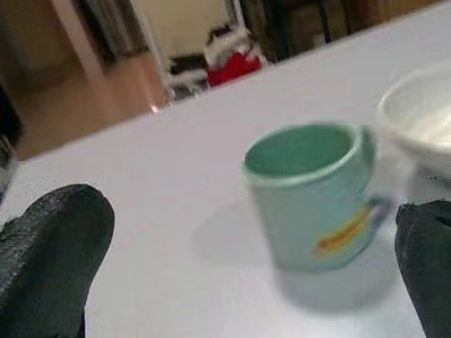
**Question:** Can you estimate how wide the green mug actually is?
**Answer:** 3.0 inches wide.

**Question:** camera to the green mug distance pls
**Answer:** That's 11.6 inches.

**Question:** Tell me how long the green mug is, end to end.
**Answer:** around 4.3 inches

